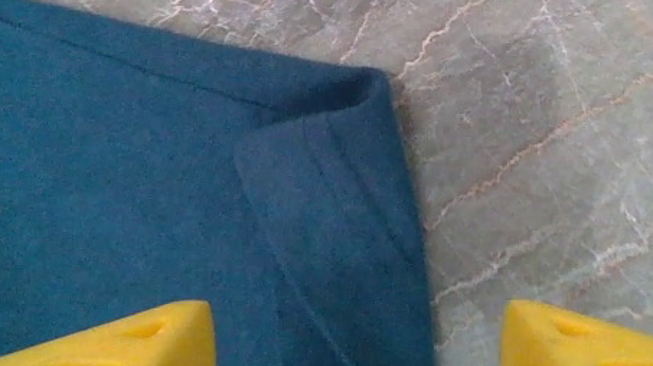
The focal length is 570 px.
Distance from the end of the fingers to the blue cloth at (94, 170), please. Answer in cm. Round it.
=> 10cm.
